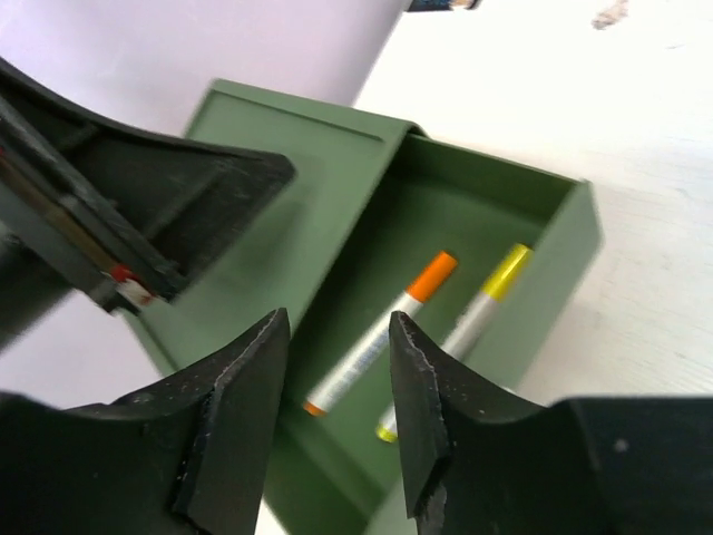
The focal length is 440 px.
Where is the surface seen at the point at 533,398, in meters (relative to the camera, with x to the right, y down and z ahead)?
(0.137, 0.096, 0.336)

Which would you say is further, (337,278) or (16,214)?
(337,278)

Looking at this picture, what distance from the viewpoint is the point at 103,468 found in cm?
4.8

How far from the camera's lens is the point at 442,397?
78 millimetres

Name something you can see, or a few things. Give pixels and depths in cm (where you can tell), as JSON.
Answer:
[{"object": "orange-capped marker", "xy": [407, 303]}, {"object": "green drawer", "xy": [563, 262], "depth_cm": 17.9}]

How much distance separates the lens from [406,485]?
0.343 feet

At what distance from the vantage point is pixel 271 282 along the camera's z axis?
0.737ft

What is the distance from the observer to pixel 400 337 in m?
0.121

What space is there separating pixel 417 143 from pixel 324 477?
0.601 ft

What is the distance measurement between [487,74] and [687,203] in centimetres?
23.6

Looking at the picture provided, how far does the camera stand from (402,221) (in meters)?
0.262

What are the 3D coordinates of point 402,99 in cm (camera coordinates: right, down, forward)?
(5.5, -20.7, 51.8)

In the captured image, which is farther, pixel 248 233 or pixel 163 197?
pixel 248 233

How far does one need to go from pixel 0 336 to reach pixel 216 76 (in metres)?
0.410

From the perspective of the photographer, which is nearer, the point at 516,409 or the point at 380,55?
the point at 516,409

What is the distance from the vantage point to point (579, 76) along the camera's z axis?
0.393 m

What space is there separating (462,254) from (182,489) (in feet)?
0.636

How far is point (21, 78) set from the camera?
0.136 m
